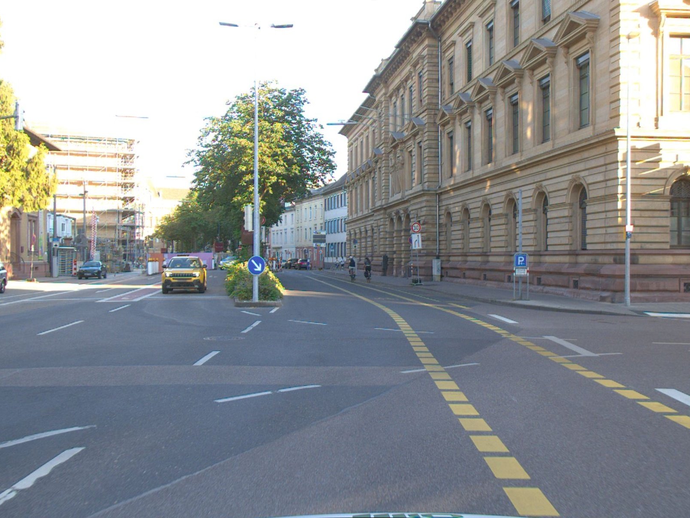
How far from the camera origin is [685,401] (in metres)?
7.65

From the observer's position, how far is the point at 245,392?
816 cm

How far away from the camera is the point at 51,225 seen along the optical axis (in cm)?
6703

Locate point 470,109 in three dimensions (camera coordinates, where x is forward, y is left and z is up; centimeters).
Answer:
(3958, -716, 814)

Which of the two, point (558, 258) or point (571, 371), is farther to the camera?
point (558, 258)

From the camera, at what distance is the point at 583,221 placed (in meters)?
27.7

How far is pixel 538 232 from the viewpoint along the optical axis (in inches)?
1230

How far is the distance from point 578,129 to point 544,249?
574 centimetres

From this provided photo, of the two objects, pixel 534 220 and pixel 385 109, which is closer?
pixel 534 220

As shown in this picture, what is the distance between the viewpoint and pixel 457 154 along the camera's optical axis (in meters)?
42.7

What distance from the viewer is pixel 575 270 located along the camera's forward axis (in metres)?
27.0

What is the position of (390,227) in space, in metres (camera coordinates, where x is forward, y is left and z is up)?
(58.67, -3.82, 2.51)

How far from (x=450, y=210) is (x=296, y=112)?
13.4 metres

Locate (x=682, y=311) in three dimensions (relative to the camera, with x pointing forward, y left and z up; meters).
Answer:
(21.69, -10.68, -1.58)

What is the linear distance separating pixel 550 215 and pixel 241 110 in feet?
51.5

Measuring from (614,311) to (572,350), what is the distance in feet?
36.0

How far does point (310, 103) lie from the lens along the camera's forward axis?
35.3 metres

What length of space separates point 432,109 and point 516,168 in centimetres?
1454

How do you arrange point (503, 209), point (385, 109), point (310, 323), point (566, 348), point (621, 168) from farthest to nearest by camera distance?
point (385, 109)
point (503, 209)
point (621, 168)
point (310, 323)
point (566, 348)

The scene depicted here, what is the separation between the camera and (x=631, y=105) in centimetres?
2431

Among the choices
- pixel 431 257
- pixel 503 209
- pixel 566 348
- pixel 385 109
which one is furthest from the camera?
pixel 385 109

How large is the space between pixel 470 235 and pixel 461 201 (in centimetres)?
265

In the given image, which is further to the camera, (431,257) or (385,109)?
(385,109)
